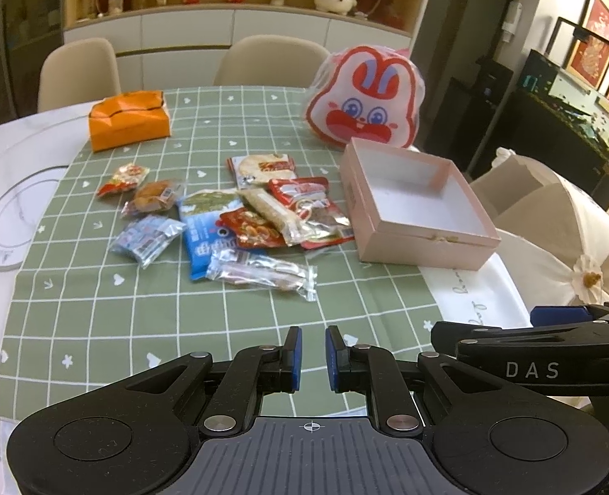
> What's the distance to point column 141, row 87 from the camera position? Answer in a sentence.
That's 1.173 m.
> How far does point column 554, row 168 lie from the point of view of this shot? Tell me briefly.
Depth: 1.505 m.
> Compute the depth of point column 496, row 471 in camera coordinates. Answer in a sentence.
It's about 0.038 m away.
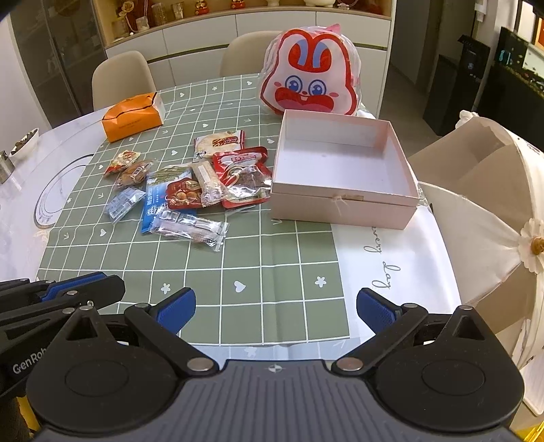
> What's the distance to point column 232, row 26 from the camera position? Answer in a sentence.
That's 1.016 m.
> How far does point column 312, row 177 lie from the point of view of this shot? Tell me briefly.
Depth: 0.407 m.
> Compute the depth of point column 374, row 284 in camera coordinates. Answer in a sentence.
It's about 0.296 m away.
